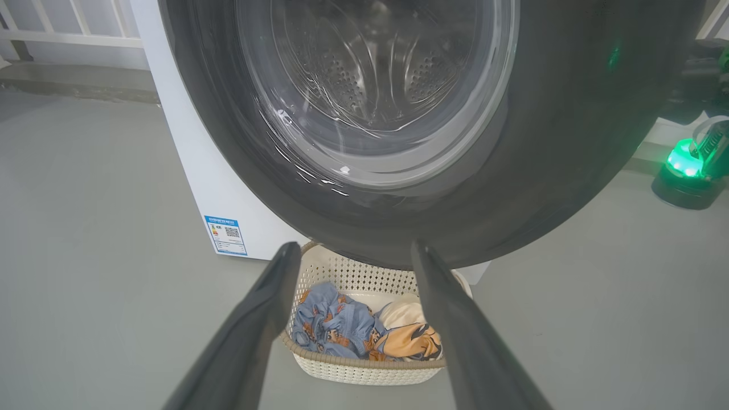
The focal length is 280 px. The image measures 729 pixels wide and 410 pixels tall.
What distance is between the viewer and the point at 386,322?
0.478 meters

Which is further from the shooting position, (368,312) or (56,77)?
(56,77)

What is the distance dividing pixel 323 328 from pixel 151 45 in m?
0.459

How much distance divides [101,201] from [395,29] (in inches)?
32.19

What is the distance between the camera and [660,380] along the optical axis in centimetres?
49.9

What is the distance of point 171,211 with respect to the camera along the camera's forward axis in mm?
699

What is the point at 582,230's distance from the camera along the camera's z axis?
0.822 metres

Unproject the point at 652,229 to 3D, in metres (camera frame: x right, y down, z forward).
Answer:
(0.910, 0.096, 0.861)

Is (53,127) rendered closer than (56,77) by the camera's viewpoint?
Yes

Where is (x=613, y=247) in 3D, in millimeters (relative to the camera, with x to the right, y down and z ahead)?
(699, 137, 776)

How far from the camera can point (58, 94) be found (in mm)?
1130

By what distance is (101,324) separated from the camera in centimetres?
47.2

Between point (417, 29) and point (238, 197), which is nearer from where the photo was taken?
point (417, 29)

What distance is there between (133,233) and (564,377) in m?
0.930

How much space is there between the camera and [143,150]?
0.896 m

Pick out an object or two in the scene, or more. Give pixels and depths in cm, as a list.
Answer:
- basket [365,372]: 38.4 cm

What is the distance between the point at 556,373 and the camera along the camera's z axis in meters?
0.495

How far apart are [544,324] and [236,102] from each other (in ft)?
2.256
